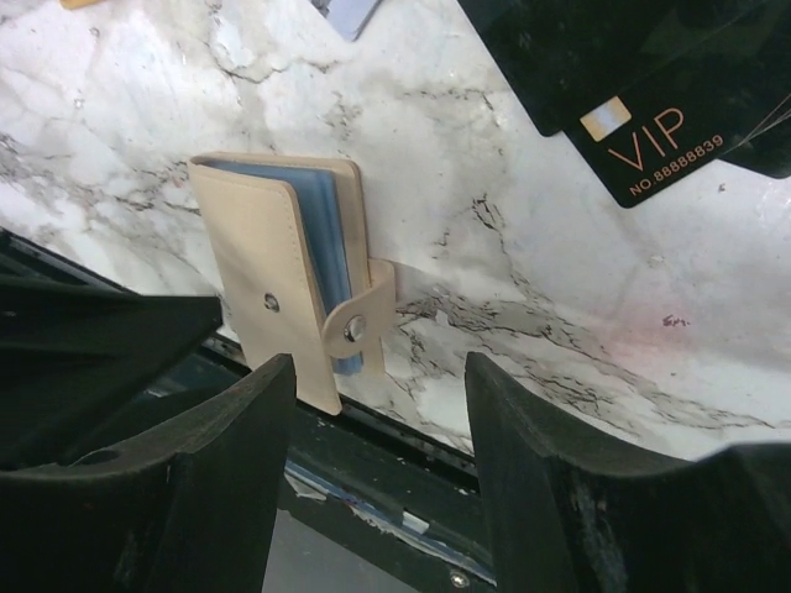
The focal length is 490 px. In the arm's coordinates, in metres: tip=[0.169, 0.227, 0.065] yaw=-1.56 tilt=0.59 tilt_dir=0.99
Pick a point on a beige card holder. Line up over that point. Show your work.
Beige card holder: pixel (251, 215)
Going straight down, the gripper lands at: (447, 286)
Gap right in the picture ≈ -0.068 m
Gap up in the picture ≈ 0.028 m
Picture right, in the arm's axes = (cos(yaw), sin(yaw)) = (cos(-1.56), sin(-1.56)) = (0.011, -1.000)
Picture up, in the arm's axes = (-sin(yaw), cos(yaw)) = (1.000, 0.011)
Move = gap right × picture right + gap up × picture up = -0.068 × (0.011, -1.000) + 0.028 × (1.000, 0.011) = (0.027, 0.068) m
Target = tip + move = (0.169, 0.227) + (0.027, 0.068) = (0.196, 0.295) m
Distance to move = √(0.027² + 0.068²) = 0.073 m
Lined up before moving (within 0.02 m)? 0.073 ≥ 0.02, so no
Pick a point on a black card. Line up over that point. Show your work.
Black card: pixel (721, 93)
Going straight down, the gripper lands at: (447, 286)
Gap right in the picture ≈ 0.070 m
Gap up in the picture ≈ 0.076 m
Picture right, in the arm's axes = (cos(yaw), sin(yaw)) = (cos(-1.56), sin(-1.56)) = (0.011, -1.000)
Picture up, in the arm's axes = (-sin(yaw), cos(yaw)) = (1.000, 0.011)
Move = gap right × picture right + gap up × picture up = 0.070 × (0.011, -1.000) + 0.076 × (1.000, 0.011) = (0.077, -0.069) m
Target = tip + move = (0.169, 0.227) + (0.077, -0.069) = (0.246, 0.158) m
Distance to move = √(0.077² + (-0.069)²) = 0.103 m
Lined up before moving (within 0.02 m)? 0.103 ≥ 0.02, so no
